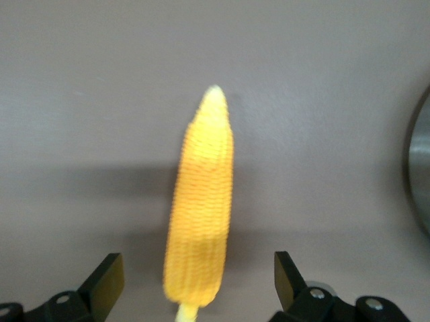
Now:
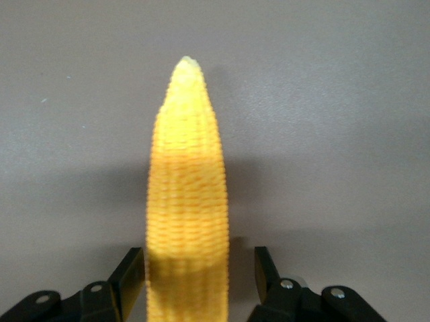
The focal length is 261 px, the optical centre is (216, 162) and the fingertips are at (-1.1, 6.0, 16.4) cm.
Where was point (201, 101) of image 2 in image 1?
[223, 123]
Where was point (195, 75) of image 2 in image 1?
[221, 101]
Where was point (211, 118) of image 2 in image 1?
[230, 137]
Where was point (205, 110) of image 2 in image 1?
[226, 130]
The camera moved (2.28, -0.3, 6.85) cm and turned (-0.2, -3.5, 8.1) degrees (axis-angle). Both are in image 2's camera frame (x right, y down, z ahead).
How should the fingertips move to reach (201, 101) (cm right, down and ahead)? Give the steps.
Same point in image 1: (223, 123)
Lens distortion: small
Corrected for the turn = (223, 123) rotated by (0.2, 3.5, -8.1) degrees = (233, 120)
Parallax in x = 233 − 201 = 32 px
Pixels from centre = 233 − 216 = 17 px
Depth = (focal length × move right − pixels from centre × move ahead) ÷ parallax = (261 × 2.28 − 17 × 6.85) ÷ 32 = (595.08 − 116.45) ÷ 32 = 478.63 ÷ 32 = 15.0 cm
Right of the camera = (x − centre x) × depth ÷ focal length = (201 − 216) × 15.0 ÷ 261 = -0.9 cm
Down from the camera = (y − centre y) × depth ÷ focal length = (101 − 162) × 15.0 ÷ 261 = -3.5 cm
Offset = (right, down, depth) − fingertips = (-0.9, -3.5, 15.0) − (-1.1, 6.0, 16.4) = (0.2, -9.5, -1.4) cm
Between the fingers? no
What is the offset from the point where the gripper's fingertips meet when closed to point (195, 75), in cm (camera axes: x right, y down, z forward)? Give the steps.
Same point in image 1: (221, 101)
Lens distortion: small
Corrected for the turn = (221, 101) rotated by (0.2, 3.5, -8.1) degrees = (228, 99)
Parallax in x = 228 − 195 = 33 px
Pixels from centre = 228 − 216 = 12 px
Depth = (focal length × move right − pixels from centre × move ahead) ÷ parallax = (261 × 2.28 − 12 × 6.85) ÷ 33 = (595.08 − 82.2) ÷ 33 = 512.88 ÷ 33 = 15.5 cm
Right of the camera = (x − centre x) × depth ÷ focal length = (195 − 216) × 15.5 ÷ 261 = -1.2 cm
Down from the camera = (y − centre y) × depth ÷ focal length = (75 − 162) × 15.5 ÷ 261 = -5.2 cm
Offset = (right, down, depth) − fingertips = (-1.2, -5.2, 15.5) − (-1.1, 6.0, 16.4) = (-0.1, -11.2, -0.9) cm
Between the fingers? no
